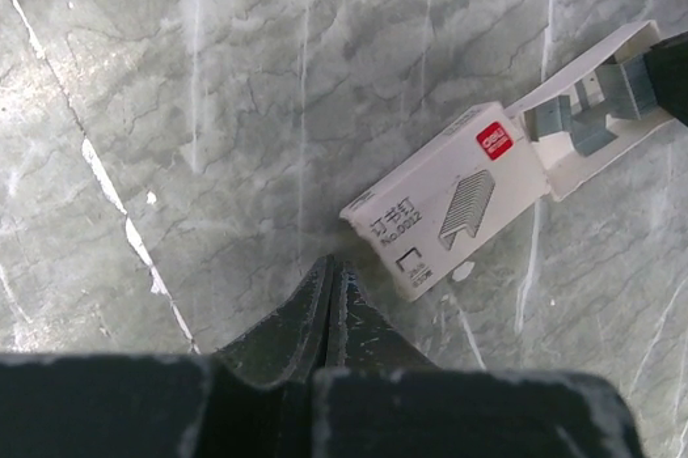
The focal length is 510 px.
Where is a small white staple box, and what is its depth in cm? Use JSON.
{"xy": [456, 193], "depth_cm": 14.0}
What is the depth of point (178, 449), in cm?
3.1
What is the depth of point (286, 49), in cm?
13.8
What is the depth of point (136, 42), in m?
0.128
